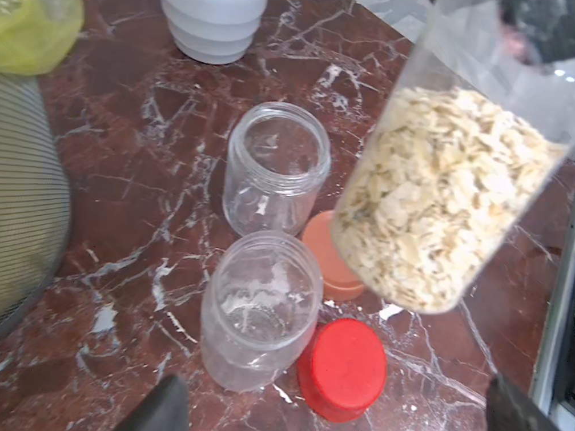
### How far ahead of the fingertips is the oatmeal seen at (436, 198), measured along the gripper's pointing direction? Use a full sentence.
The along-axis distance from the fingertips to the oatmeal seen at (436, 198) works out to 3.3 centimetres.

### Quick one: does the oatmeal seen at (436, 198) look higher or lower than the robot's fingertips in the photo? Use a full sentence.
In the photo, the oatmeal seen at (436, 198) appears higher than the robot's fingertips.

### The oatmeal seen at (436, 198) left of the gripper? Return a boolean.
False

